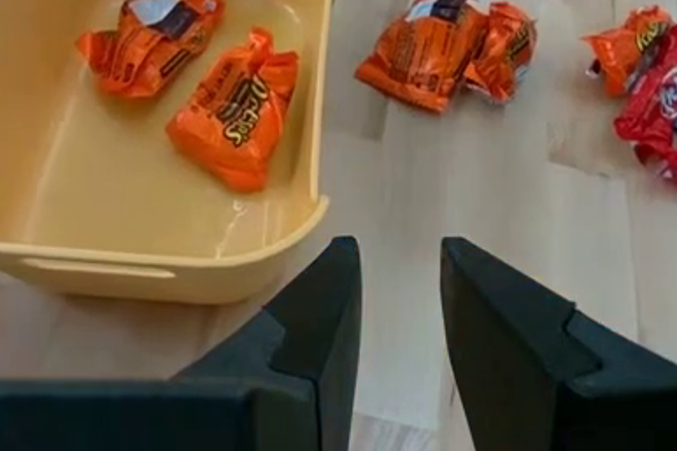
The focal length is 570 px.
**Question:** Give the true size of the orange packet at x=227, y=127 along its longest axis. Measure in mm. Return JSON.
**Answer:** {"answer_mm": 68}

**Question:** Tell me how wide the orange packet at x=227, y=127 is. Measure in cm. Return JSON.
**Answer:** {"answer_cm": 4.4}

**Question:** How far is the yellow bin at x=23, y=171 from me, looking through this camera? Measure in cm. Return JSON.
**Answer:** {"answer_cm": 24.8}

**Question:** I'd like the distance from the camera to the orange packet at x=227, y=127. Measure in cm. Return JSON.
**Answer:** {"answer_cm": 25.6}

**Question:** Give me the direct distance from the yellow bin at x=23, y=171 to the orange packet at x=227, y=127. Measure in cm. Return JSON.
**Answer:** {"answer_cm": 9.1}

